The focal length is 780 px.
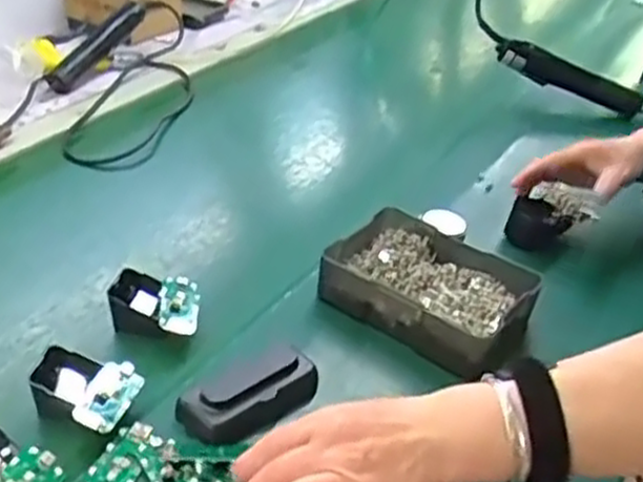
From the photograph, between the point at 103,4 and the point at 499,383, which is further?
the point at 103,4

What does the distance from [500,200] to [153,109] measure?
1.522 feet

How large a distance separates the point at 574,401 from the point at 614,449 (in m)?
0.04

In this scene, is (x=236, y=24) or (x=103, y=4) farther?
(x=236, y=24)

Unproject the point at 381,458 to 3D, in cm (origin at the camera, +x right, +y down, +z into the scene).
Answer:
(3.5, 12.6, 45.7)

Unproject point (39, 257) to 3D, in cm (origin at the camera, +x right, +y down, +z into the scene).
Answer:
(-28.8, 1.7, 78.1)

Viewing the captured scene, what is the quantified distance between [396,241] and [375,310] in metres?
0.10

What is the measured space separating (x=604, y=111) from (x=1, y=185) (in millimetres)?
801

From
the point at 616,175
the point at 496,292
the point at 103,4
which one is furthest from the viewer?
the point at 103,4

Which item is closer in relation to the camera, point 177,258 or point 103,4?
point 177,258

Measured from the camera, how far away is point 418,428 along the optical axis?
46.7 cm

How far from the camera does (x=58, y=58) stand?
42.54 inches

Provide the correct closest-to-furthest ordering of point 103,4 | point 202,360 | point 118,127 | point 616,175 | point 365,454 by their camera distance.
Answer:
point 365,454, point 202,360, point 616,175, point 118,127, point 103,4

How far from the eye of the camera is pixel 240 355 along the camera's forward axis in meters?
0.63

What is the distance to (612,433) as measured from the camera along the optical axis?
45.3 centimetres

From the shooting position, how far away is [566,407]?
46.1cm

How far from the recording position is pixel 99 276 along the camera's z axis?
2.276 feet

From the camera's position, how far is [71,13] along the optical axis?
1252mm

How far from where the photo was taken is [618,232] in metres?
0.85

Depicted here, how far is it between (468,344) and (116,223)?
1.280 ft

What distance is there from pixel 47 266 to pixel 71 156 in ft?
0.59

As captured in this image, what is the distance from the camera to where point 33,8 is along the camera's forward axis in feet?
5.26

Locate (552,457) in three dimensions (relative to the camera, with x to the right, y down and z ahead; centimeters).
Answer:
(13.4, 12.6, 46.7)
